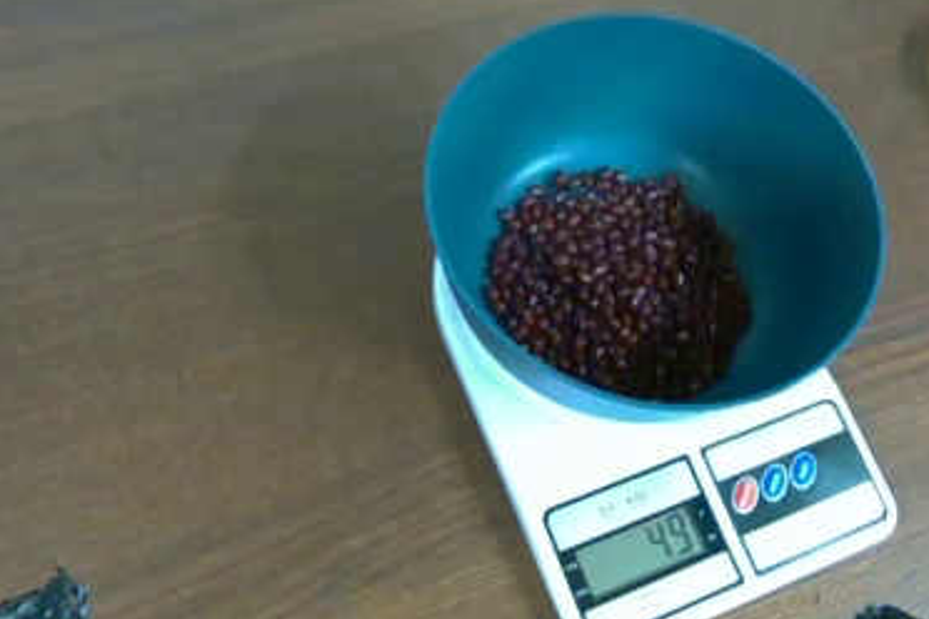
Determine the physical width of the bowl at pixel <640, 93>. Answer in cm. 16.5
